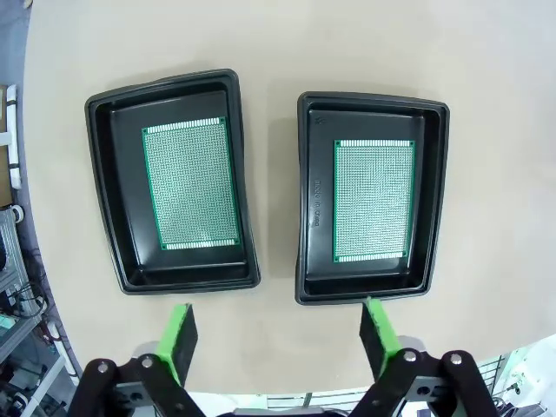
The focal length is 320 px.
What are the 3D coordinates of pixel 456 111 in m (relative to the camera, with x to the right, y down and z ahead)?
(0.182, -0.103, 0.272)

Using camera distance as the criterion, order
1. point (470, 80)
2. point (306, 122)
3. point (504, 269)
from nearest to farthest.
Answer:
point (306, 122)
point (470, 80)
point (504, 269)

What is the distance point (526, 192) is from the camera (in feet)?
0.981

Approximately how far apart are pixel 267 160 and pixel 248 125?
35 mm

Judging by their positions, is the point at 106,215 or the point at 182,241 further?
the point at 182,241

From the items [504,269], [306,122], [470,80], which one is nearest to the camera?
[306,122]

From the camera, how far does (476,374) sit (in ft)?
0.246

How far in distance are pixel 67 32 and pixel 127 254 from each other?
24.2cm

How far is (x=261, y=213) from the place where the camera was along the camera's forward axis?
0.293 metres

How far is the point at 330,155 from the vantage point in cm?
27.9

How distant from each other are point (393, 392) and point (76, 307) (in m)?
0.374

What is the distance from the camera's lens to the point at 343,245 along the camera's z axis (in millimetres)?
305

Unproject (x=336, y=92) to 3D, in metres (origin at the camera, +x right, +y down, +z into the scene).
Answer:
(0.046, -0.095, 0.232)

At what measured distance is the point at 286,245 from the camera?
0.995 feet

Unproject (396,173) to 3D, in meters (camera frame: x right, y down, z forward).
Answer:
(0.114, -0.038, 0.286)

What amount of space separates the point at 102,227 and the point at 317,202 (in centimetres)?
22.0

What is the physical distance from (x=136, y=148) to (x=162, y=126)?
33 millimetres

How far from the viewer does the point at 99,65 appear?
24.5 cm

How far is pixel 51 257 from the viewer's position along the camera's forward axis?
296 millimetres

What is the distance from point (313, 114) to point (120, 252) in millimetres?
218

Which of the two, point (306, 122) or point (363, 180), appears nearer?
point (306, 122)

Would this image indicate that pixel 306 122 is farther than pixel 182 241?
No

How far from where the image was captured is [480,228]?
30.9 centimetres
